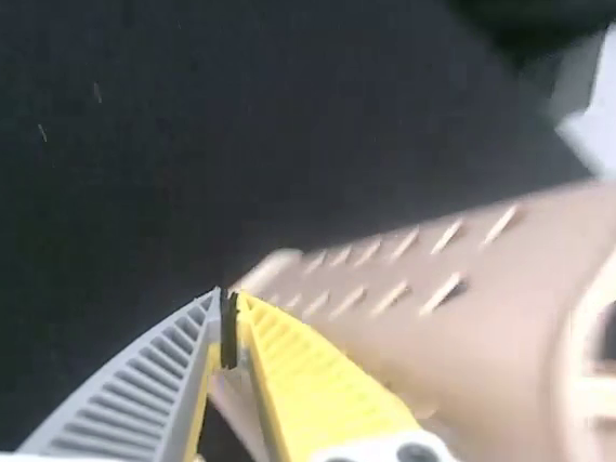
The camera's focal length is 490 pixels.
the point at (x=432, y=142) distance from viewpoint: 293 mm
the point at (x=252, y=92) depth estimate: 233 mm
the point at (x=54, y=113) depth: 184 mm
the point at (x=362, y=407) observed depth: 91 mm
